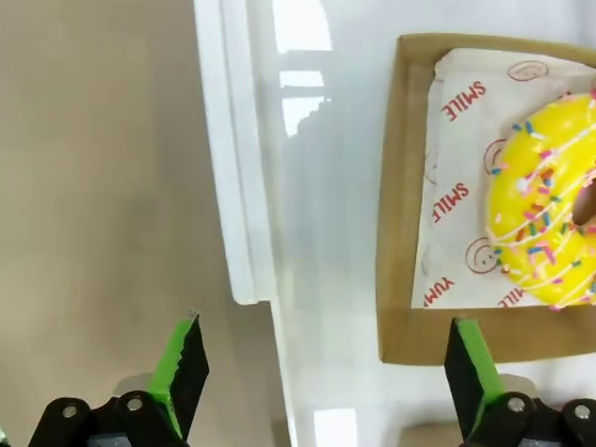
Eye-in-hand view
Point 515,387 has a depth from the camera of 10.0 centimetres.
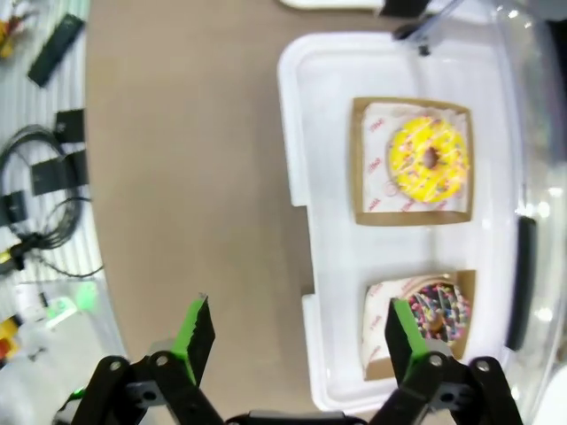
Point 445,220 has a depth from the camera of 32.7 centimetres.
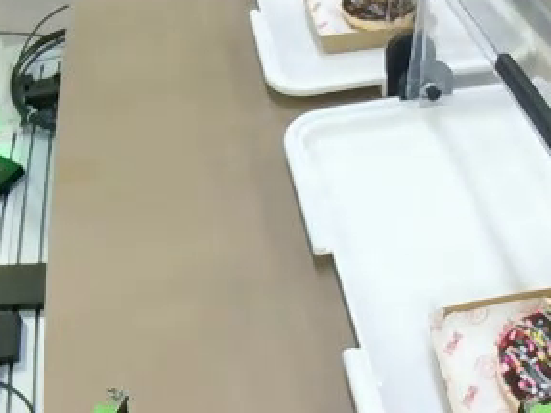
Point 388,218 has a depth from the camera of 61.7 centimetres.
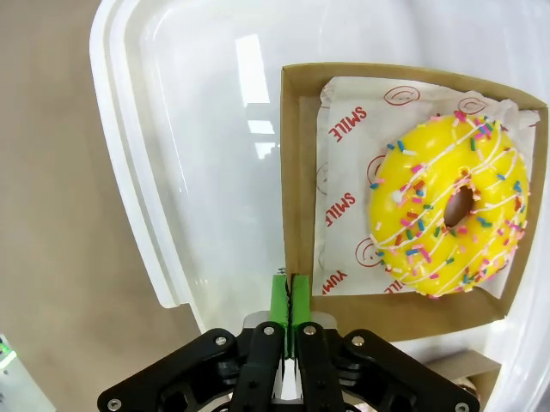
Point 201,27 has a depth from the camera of 12.6 centimetres.
